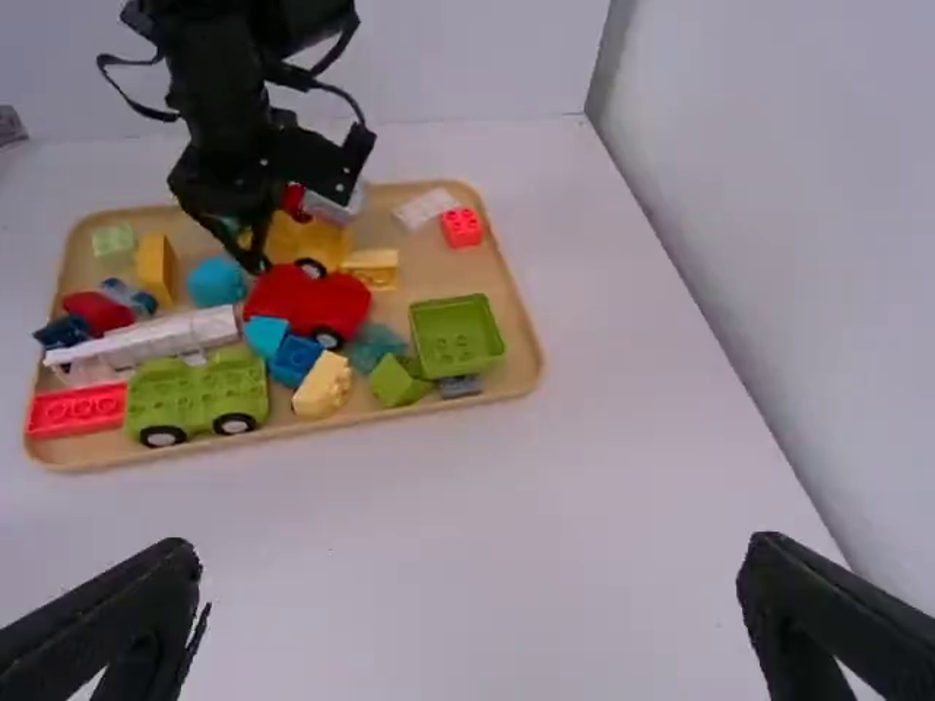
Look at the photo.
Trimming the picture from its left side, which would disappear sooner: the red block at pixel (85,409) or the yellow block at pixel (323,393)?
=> The red block
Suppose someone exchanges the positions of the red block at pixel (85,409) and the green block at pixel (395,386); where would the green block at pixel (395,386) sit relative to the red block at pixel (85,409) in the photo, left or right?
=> Left
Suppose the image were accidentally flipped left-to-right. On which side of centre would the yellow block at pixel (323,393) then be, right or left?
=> Right
